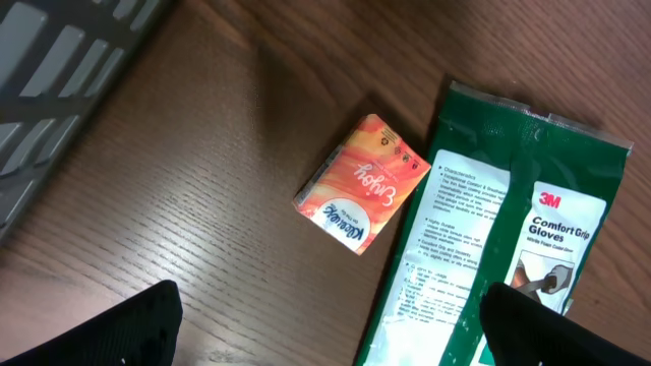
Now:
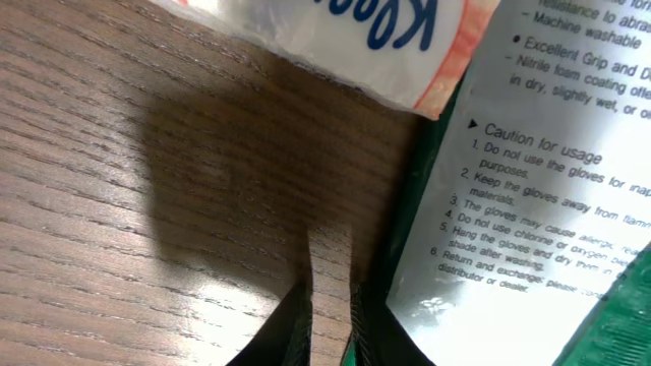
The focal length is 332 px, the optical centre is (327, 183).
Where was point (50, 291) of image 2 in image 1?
[229, 299]
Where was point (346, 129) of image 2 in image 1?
[340, 250]
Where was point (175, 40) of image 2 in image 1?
[292, 221]
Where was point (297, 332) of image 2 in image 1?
on the gripper
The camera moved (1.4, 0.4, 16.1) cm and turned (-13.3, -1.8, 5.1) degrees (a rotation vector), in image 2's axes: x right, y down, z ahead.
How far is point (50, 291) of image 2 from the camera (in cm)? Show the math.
Match in image 1: (229, 299)
Lens distortion: small
With the camera's turn undone = (229, 299) rotated by (13.3, 1.8, -5.1) degrees = (252, 224)
Parallax in x = 252 − 50 = 202 px
Pixels from centre = 252 − 327 = -75 px
Depth = (focal length × move right − pixels from centre × move ahead) ÷ parallax = (332 × 1.4 − (-75) × 16.1) ÷ 202 = (464.8 − (-1207.5)) ÷ 202 = 1672.3 ÷ 202 = 8.3 cm
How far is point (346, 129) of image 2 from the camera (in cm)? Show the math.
Match in image 1: (340, 250)
Lens distortion: small
With the camera's turn undone = (340, 250) rotated by (13.3, 1.8, -5.1) degrees = (353, 170)
Parallax in y = 170 − 129 = 41 px
Pixels from centre = 170 − 183 = -13 px
Depth = (focal length × move down − pixels from centre × move ahead) ÷ parallax = (332 × 0.4 − (-13) × 16.1) ÷ 41 = (132.8 − (-209.3)) ÷ 41 = 342.1 ÷ 41 = 8.3 cm
